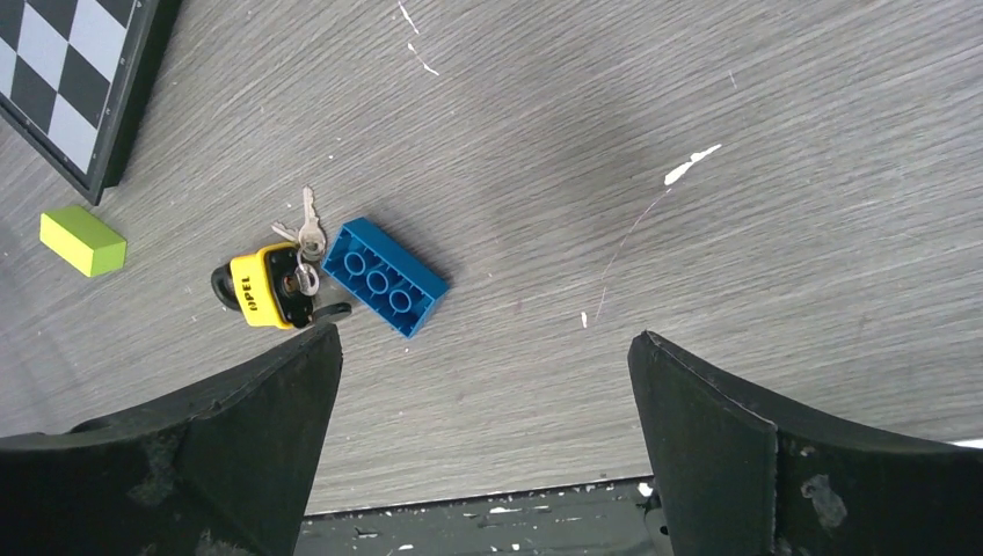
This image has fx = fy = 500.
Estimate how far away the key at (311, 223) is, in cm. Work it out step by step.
Actual span ~ 4.2 cm
Edge pixels: (311, 189), (311, 261)
Span in the image = 261 - 189 = 72 px
Depth = focal length * actual span / span in the image = 500 * 4.2 / 72 = 29.2 cm
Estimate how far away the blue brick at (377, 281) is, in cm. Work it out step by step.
Actual span ~ 3.7 cm
Edge pixels: (362, 300), (403, 249)
Span in the image = sqrt((403 - 362)**2 + (300 - 249)**2) = 65 px
Depth = focal length * actual span / span in the image = 500 * 3.7 / 65 = 28.5 cm
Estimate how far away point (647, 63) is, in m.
0.209
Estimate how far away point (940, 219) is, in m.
0.191
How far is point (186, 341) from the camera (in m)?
0.374
